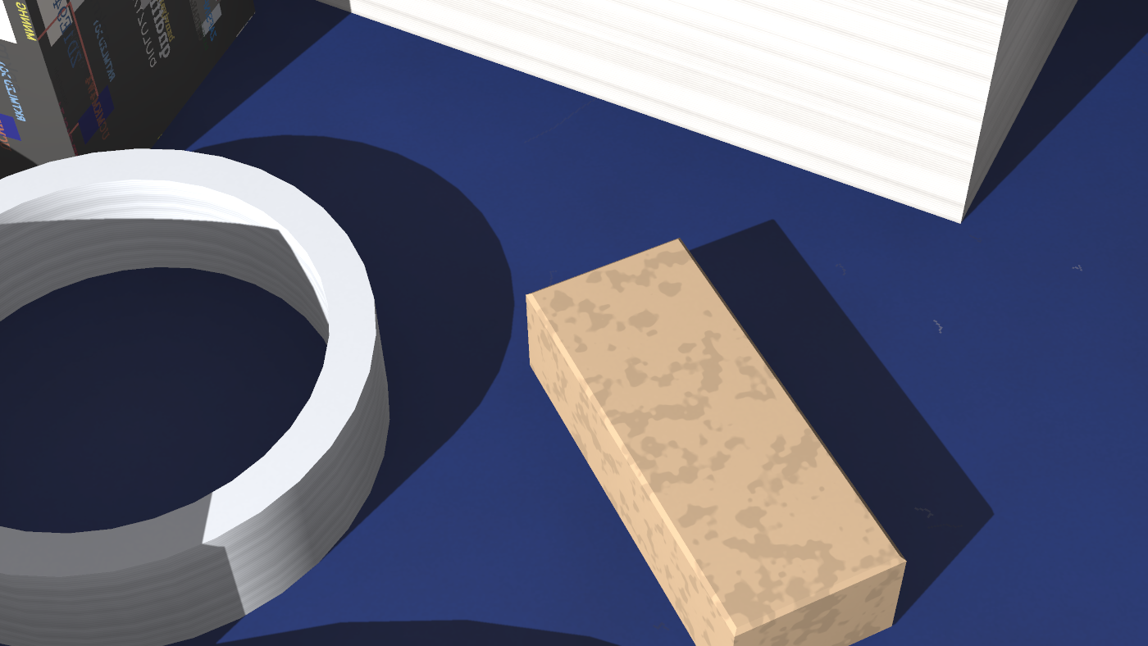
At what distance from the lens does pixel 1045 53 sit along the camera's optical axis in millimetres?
378

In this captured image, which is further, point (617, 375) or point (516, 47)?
point (516, 47)

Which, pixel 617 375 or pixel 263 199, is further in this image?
pixel 263 199

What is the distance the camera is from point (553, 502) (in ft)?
1.03

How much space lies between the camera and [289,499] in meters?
0.29

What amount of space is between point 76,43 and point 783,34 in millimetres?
130

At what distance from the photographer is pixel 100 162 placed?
0.33 m

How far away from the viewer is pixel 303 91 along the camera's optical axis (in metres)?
0.38

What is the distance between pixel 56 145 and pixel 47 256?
0.069 feet

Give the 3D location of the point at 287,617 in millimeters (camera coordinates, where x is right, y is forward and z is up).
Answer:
(-47, 300, -48)

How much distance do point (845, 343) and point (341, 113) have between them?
115 millimetres

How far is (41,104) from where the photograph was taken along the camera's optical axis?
33.5cm

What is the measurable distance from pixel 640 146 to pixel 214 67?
0.09m

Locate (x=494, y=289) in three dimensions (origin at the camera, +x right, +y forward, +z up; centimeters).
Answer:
(-1.5, 34.5, 0.6)

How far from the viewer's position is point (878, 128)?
0.35 m

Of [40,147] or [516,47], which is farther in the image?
[516,47]

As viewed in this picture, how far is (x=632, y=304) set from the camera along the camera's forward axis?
1.029ft
